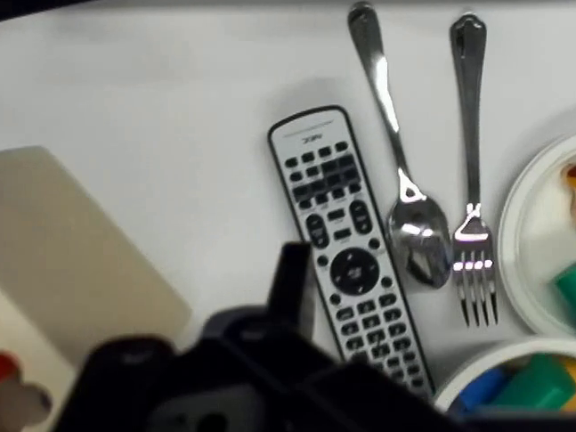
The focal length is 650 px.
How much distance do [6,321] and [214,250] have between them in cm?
15.6

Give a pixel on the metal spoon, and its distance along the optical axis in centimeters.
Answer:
[419, 226], 41.2 centimeters

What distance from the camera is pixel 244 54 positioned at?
0.404 meters

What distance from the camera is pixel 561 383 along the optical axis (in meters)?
0.382

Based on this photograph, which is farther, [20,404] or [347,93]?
[347,93]

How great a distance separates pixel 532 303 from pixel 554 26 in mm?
176

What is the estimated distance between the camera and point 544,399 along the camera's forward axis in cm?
37.9

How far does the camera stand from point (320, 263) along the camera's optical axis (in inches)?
15.70

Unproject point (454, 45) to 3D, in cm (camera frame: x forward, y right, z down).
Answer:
(39.6, 10.4, -10.6)

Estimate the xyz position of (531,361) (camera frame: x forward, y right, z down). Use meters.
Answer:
(0.397, 0.153, 0.091)

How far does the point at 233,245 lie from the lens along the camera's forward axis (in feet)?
1.389

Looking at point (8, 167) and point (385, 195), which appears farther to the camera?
point (385, 195)

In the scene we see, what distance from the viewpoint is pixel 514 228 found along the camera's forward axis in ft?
1.307

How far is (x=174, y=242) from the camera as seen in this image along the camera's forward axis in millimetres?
425

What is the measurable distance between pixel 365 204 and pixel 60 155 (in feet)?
0.624

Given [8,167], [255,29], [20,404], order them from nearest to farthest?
1. [20,404]
2. [8,167]
3. [255,29]

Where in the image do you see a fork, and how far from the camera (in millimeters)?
[474, 240], 412 millimeters

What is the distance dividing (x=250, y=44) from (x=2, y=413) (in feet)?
0.779

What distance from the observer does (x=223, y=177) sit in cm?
41.7
